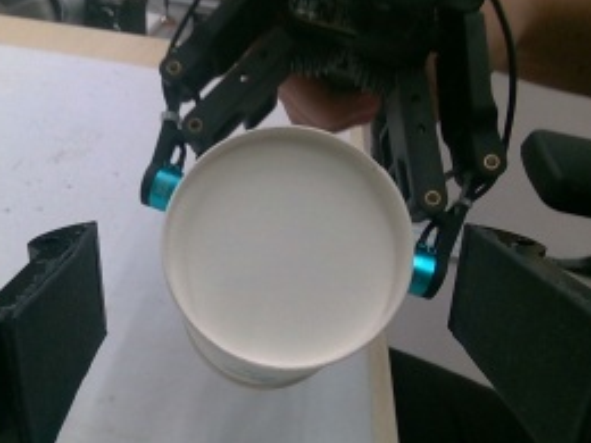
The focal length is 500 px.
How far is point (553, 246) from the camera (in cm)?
120.8
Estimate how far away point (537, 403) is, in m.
0.079
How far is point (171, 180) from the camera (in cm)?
16.8
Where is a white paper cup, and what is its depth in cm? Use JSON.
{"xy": [285, 248], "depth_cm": 11.6}
